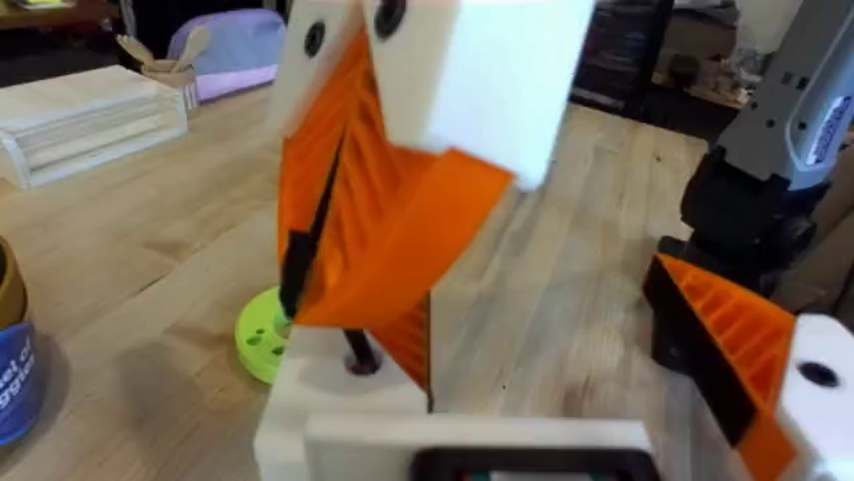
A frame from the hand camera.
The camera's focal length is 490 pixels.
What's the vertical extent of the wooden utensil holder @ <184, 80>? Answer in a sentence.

Its top is 2.3 in up.

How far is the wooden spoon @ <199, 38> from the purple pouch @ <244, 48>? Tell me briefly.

3.6 in or so.

